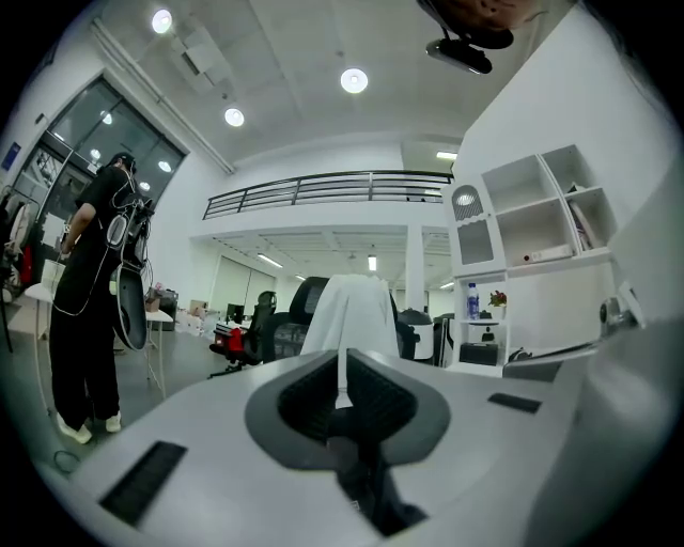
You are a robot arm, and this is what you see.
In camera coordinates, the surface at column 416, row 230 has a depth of 2.438 meters.
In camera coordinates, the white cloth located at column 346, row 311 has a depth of 0.475 meters.
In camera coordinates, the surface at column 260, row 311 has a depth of 1.659 meters.
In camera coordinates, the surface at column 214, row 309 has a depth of 3.956 meters.
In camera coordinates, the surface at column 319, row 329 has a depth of 0.453 meters.
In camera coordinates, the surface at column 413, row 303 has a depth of 2.191 meters.
